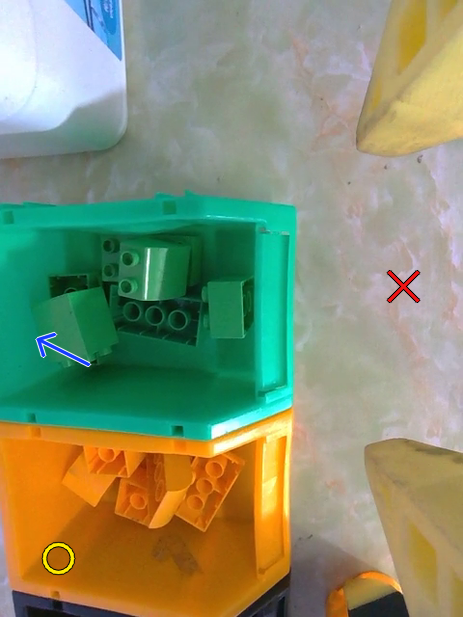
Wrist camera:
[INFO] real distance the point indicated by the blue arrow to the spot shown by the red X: 23.8 cm
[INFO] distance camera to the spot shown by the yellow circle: 25.5 cm
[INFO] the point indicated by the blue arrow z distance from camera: 24.6 cm
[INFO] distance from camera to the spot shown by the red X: 23.5 cm
